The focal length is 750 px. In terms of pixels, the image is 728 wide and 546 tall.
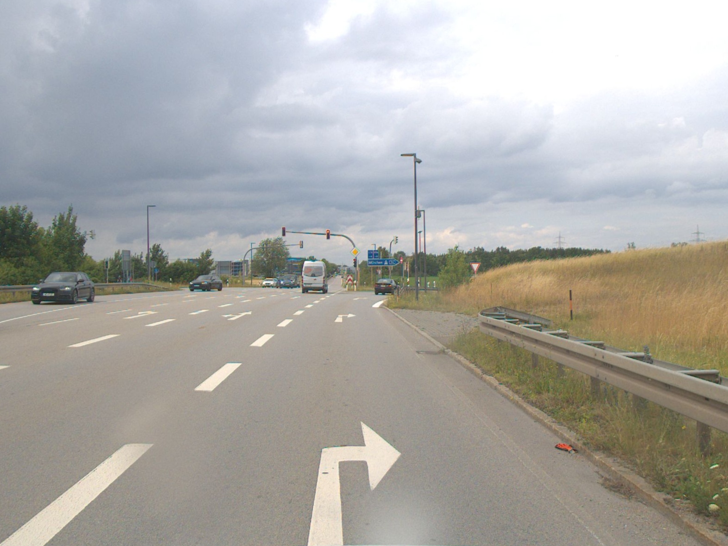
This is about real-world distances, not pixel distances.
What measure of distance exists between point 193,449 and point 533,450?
3.10 m

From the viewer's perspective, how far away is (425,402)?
31.0 feet

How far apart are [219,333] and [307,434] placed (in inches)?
513

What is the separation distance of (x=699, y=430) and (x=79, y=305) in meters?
33.4

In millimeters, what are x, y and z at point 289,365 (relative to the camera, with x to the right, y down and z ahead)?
(-1309, 1547, 13191)

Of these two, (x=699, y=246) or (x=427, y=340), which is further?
(x=699, y=246)

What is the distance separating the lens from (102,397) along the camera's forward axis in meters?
9.39

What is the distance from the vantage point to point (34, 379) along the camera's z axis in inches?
431

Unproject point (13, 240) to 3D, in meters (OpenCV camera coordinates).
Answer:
(-23.79, -2.08, 50.54)

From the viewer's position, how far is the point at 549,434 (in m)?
7.53

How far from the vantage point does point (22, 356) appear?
14.0m

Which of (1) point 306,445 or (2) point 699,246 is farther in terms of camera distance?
(2) point 699,246

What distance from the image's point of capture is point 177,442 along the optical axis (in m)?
7.07

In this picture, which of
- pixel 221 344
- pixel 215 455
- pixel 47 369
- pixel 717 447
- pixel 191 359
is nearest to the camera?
pixel 717 447

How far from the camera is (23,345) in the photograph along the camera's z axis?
642 inches

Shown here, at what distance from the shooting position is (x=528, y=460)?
256 inches

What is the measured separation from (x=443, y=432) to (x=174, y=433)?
2695mm

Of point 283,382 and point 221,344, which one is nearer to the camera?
point 283,382

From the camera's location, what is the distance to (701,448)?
20.1 ft

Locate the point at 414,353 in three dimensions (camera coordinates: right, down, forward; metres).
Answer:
(1.05, 1.58, 15.39)

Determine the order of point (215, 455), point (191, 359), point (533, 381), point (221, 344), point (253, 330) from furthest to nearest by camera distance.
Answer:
1. point (253, 330)
2. point (221, 344)
3. point (191, 359)
4. point (533, 381)
5. point (215, 455)

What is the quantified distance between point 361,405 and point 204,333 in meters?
11.5

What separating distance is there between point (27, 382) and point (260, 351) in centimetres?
544
